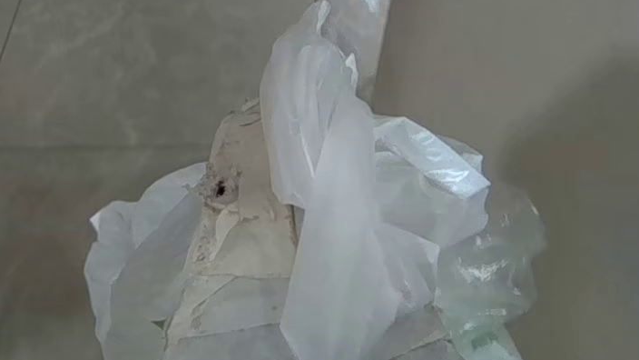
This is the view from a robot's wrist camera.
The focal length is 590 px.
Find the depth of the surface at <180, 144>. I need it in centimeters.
95.8 centimeters
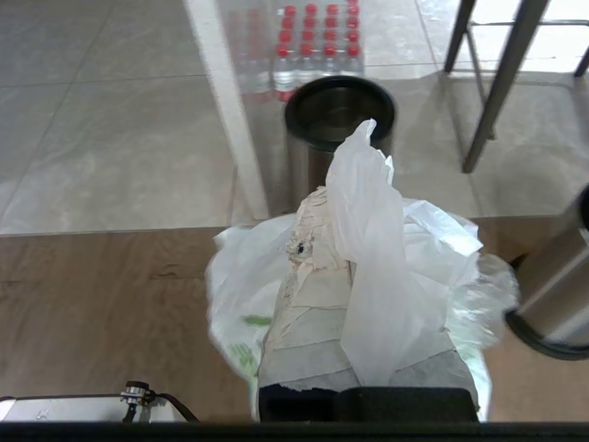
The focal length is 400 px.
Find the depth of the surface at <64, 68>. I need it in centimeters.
141.3 centimeters
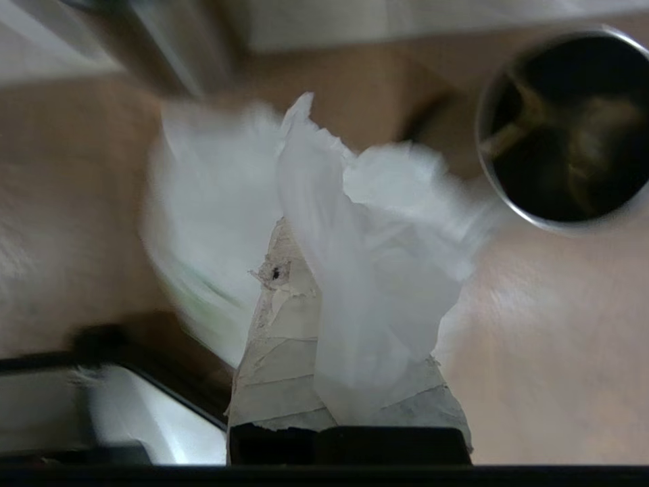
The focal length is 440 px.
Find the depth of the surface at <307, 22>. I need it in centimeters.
71.9 centimeters
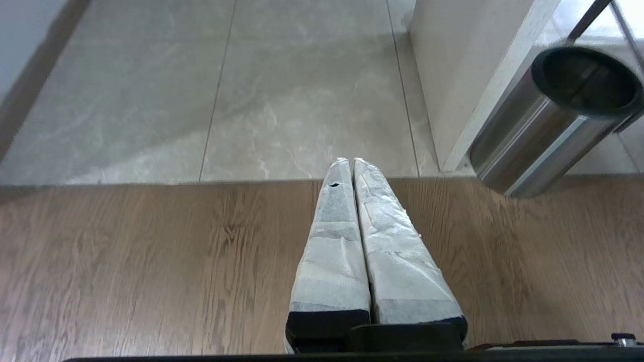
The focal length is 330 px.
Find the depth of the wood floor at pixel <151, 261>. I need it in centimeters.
80.3 centimeters
